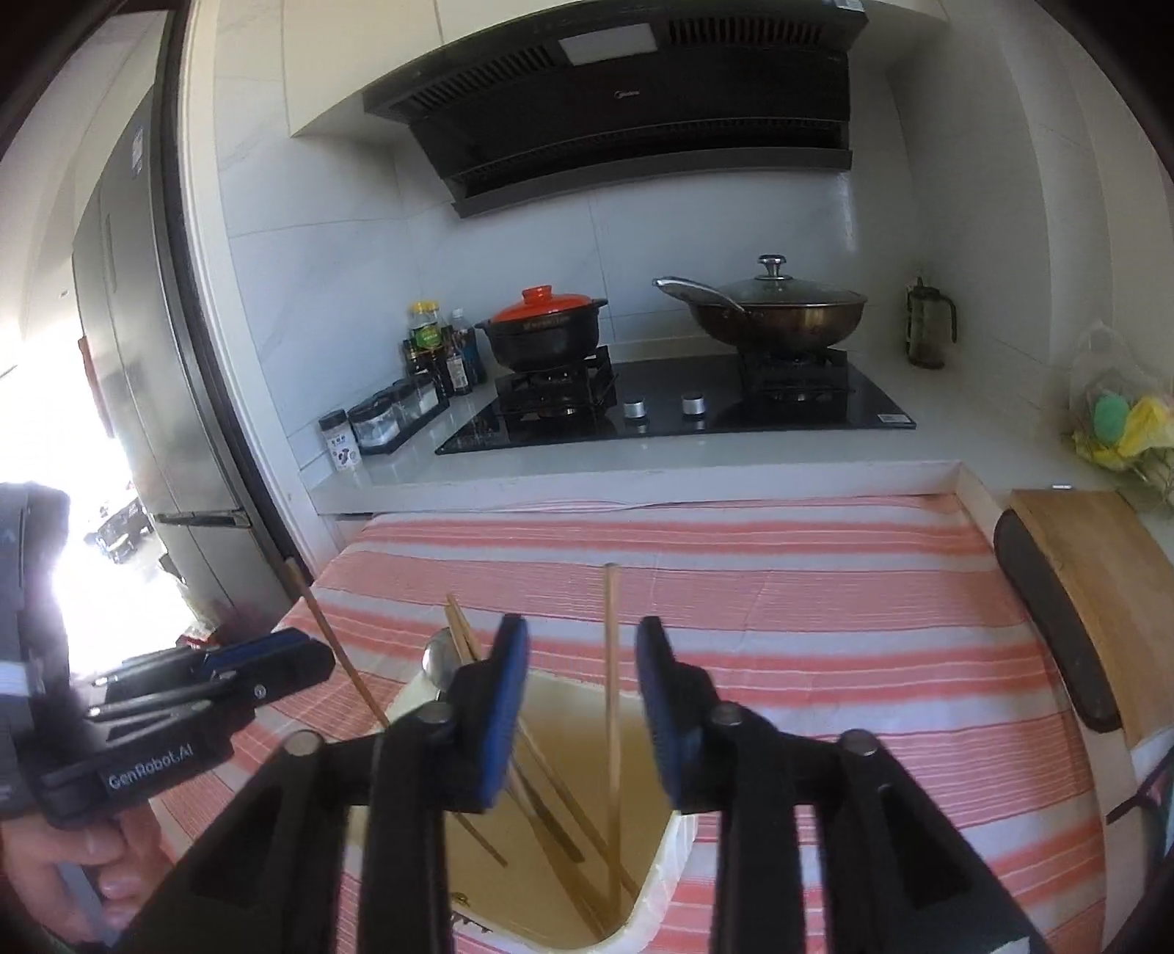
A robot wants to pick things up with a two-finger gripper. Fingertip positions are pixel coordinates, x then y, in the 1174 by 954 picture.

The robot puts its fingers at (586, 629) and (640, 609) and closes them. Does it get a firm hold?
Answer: Yes

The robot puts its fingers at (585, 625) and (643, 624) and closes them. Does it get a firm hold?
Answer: Yes

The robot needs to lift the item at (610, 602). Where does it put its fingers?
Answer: [[594, 621], [635, 615]]

